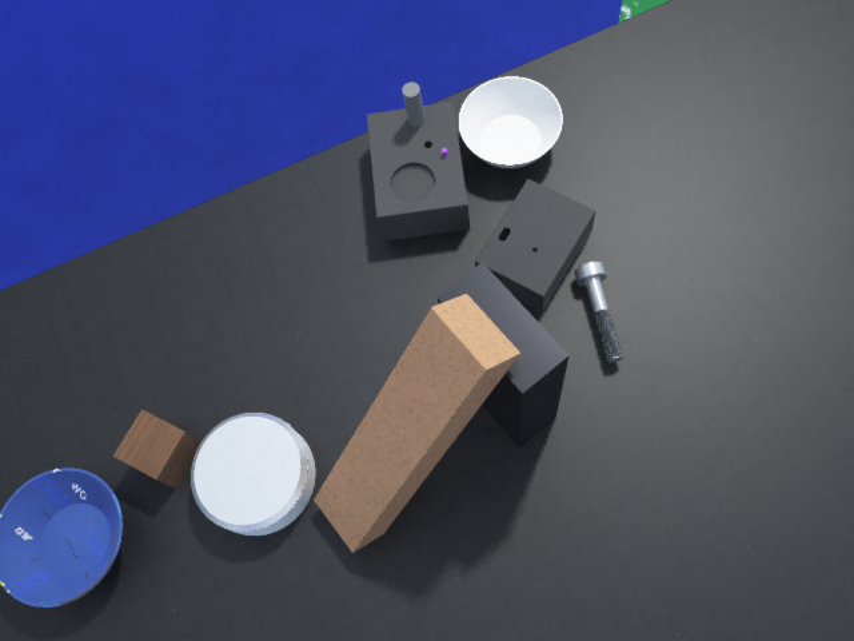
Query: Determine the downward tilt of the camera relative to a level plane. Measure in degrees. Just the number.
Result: 69
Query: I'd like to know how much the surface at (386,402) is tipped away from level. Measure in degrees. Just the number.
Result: 52
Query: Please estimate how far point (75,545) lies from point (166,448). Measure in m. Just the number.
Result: 0.10
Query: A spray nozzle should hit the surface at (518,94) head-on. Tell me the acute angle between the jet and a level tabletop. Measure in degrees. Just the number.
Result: 26
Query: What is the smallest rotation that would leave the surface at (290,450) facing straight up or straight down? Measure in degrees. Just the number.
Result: 1
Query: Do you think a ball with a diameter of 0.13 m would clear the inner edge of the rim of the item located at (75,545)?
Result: No.
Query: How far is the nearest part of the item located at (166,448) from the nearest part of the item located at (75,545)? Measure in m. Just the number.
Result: 0.02
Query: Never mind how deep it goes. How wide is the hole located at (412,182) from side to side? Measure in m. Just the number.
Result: 0.04
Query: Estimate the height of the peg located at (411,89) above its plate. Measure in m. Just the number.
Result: 0.04
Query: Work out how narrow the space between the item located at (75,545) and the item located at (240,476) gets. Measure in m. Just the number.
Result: 0.05
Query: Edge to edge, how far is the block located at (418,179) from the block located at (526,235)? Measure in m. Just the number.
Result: 0.03
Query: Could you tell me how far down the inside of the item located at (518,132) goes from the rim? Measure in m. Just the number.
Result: 0.03
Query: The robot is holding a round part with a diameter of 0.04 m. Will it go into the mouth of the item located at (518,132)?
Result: Yes.
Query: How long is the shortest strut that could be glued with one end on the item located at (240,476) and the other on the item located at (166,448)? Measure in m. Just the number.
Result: 0.01
